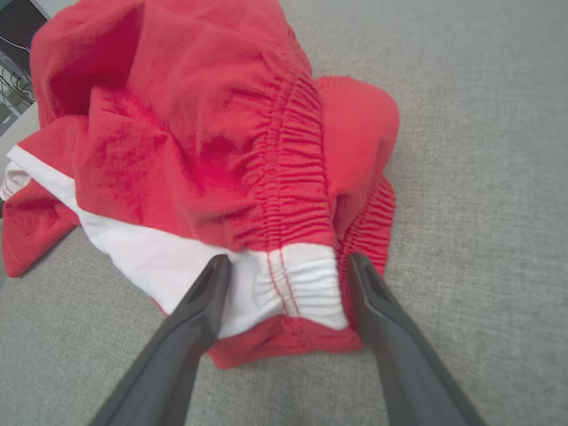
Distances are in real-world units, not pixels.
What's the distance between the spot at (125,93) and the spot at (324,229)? 13.8 cm
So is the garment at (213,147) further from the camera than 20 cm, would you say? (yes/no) No
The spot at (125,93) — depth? 15.8 cm
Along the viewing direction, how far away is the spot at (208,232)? 10.5 cm
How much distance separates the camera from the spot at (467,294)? 8.9 cm
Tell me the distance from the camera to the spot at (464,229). 10.0 cm
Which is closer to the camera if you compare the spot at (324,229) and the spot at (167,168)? The spot at (324,229)
